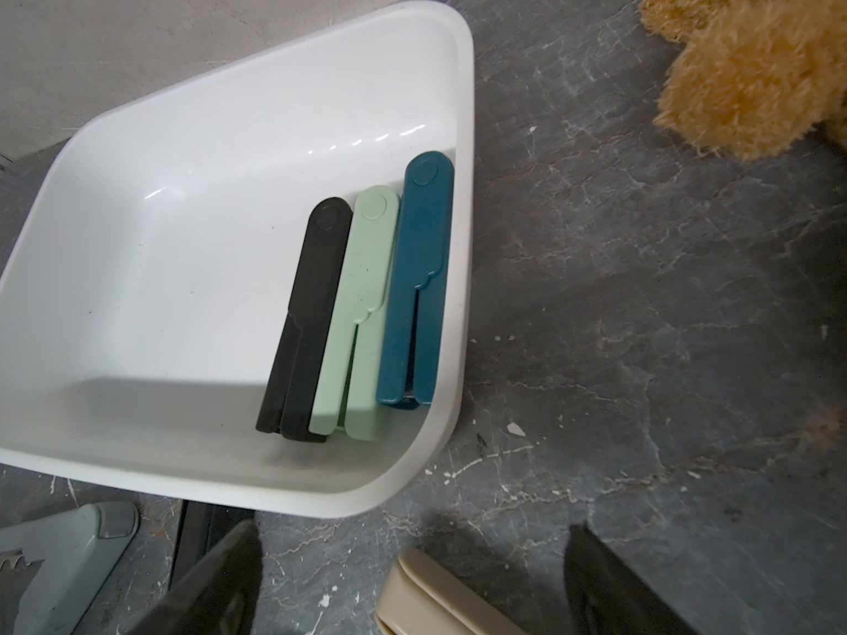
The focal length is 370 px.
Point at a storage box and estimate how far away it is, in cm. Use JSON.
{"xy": [22, 320], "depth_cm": 27.1}
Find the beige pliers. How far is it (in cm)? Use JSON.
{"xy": [439, 611], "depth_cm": 15.0}
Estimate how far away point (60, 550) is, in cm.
23.6
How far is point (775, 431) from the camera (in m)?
0.154
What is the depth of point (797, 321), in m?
0.162
